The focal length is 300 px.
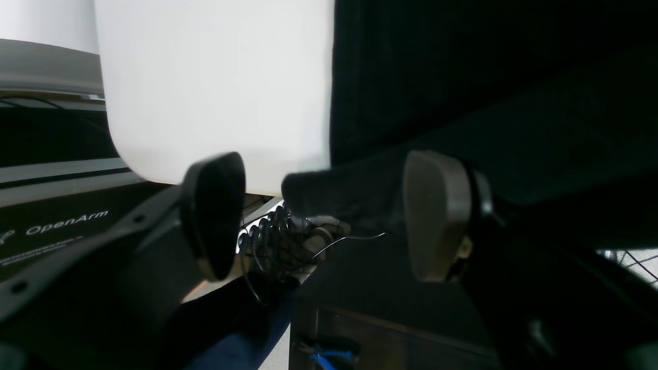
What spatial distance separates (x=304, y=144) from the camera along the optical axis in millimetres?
203

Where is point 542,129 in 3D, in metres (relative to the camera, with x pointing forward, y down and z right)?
(0.145, -0.027, 0.105)

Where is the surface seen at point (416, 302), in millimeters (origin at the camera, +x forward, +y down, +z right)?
(543, 216, 161)

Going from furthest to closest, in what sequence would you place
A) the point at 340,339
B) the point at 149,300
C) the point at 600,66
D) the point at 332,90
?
the point at 340,339, the point at 332,90, the point at 600,66, the point at 149,300

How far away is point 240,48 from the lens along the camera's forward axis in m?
0.211

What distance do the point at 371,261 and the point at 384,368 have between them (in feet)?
0.667

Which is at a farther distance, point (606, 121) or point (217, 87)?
point (217, 87)

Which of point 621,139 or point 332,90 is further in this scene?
point 332,90

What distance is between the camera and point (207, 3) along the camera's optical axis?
0.216 meters

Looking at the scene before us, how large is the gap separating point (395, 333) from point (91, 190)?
96.4 centimetres

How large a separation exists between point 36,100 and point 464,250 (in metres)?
1.277

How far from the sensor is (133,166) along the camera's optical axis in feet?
0.862

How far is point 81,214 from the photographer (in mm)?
978

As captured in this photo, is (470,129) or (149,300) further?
(470,129)

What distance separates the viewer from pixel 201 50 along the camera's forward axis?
0.732 ft

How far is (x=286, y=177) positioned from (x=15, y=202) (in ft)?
3.081

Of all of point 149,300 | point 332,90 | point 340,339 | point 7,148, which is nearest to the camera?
point 149,300

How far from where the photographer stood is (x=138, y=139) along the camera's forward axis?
25.6cm

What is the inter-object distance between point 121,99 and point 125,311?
0.825 ft

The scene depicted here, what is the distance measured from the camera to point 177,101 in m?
0.238

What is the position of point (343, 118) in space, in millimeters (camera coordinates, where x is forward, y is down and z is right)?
(189, -41, 9)

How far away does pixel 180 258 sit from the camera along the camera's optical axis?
7.9 cm

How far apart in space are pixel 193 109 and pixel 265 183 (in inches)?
3.27
